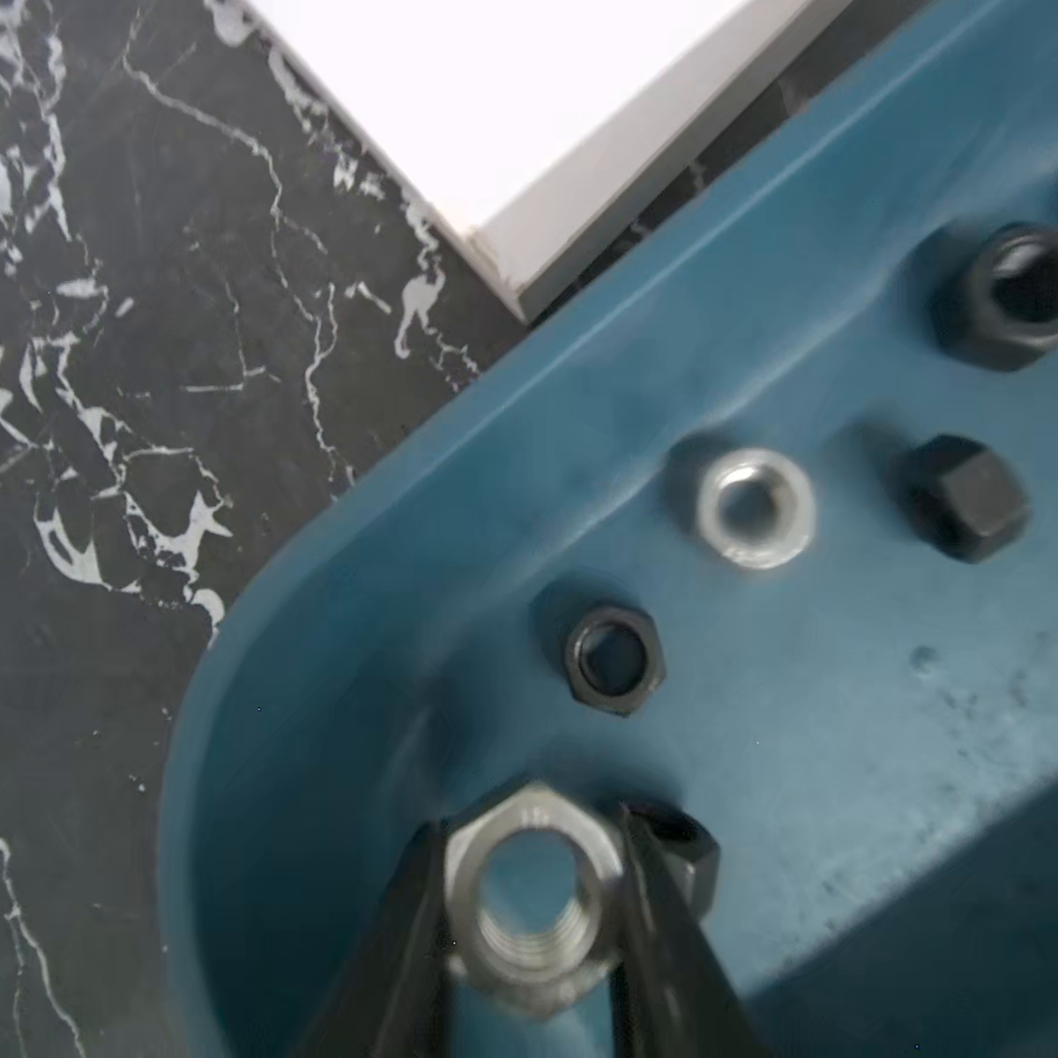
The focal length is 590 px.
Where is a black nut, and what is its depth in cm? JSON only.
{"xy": [1027, 292], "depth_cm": 12.1}
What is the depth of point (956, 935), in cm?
12.0
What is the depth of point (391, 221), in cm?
15.6
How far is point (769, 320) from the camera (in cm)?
12.0
